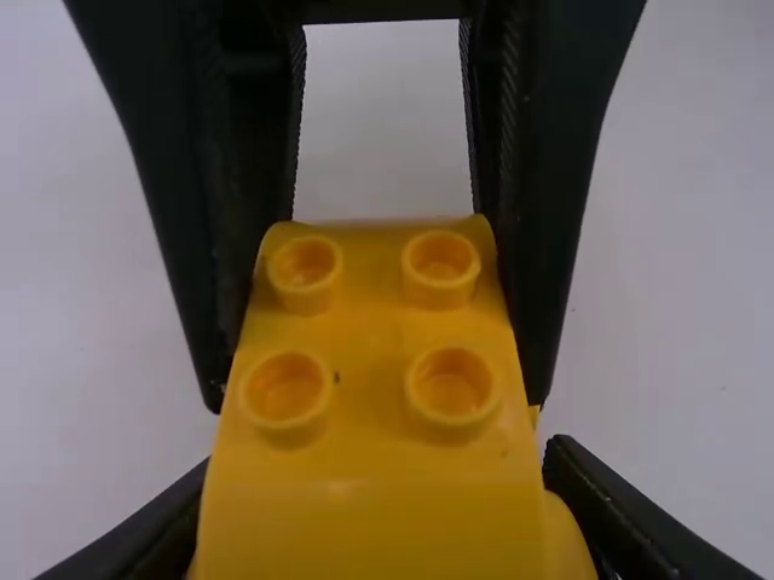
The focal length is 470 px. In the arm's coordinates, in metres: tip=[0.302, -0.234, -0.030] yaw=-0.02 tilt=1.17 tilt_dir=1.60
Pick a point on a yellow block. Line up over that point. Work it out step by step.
Yellow block: at (375, 453)
Going straight down, the gripper lands at: (399, 465)
Offset right in the picture ≈ 0.002 m
Offset up in the picture ≈ -0.017 m (measured in the arm's xy plane; from this camera angle, the point appears above the landing spot)
Picture right, in the arm's axes = (cos(yaw), sin(yaw)) = (cos(-0.02), sin(-0.02)) = (1.000, -0.020)
Picture up, in the arm's axes = (-sin(yaw), cos(yaw)) = (0.020, 1.000)
Move = offset right × picture right + offset up × picture up = 0.002 × (1.000, -0.020) + (-0.017) × (0.020, 1.000) = (0.002, -0.017) m
Goal = tip + move = (0.302, -0.234) + (0.002, -0.017) = (0.304, -0.251) m
Distance to move = √(0.002² + (-0.017)²) = 0.017 m
Lined up already (within 0.02 m)? 0.017 < 0.02, so yes
